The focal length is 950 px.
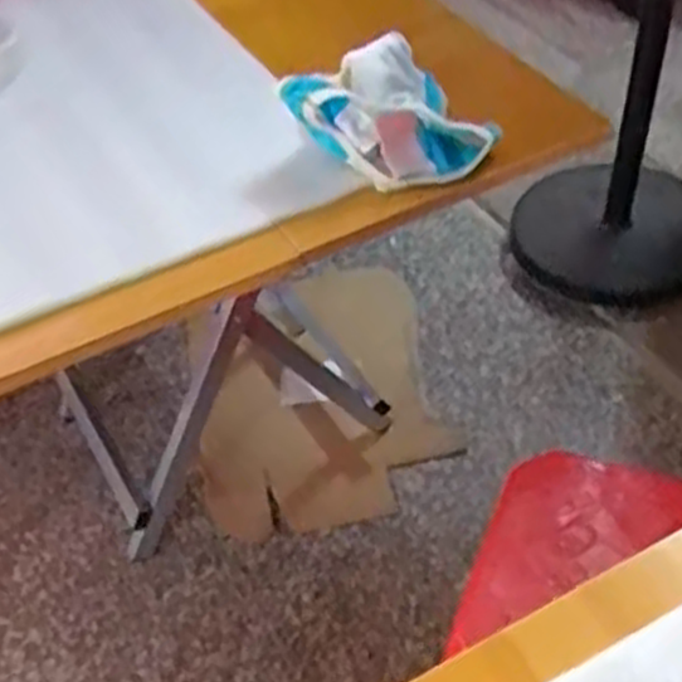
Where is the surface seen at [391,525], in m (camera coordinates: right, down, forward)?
(0.063, 0.228, 1.158)

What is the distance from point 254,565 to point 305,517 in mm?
89

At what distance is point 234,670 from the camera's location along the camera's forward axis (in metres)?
1.018

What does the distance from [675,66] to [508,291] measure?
0.378 m

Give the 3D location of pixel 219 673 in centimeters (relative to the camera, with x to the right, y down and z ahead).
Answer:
(-13.4, 36.8, 101.8)

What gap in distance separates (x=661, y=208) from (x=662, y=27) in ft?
0.778

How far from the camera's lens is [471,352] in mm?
1382

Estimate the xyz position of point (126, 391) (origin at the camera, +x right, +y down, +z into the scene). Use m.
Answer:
(-0.303, 0.074, 1.343)

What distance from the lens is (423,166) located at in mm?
778

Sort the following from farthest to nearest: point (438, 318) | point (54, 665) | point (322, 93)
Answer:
point (438, 318) → point (54, 665) → point (322, 93)

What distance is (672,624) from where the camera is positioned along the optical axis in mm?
473

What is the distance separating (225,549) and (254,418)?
21.2cm

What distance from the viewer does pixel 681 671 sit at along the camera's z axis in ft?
1.482

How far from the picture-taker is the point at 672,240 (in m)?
1.371

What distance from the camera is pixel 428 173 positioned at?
2.569 feet

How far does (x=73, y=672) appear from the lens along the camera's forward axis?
3.388 feet

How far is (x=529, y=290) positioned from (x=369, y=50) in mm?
725

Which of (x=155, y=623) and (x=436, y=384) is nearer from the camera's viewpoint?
(x=155, y=623)

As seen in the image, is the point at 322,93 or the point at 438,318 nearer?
the point at 322,93

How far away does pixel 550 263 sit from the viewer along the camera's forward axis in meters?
1.491

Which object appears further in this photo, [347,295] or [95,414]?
[347,295]

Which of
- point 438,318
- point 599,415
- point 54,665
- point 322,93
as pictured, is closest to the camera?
point 322,93

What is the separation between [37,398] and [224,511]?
343mm
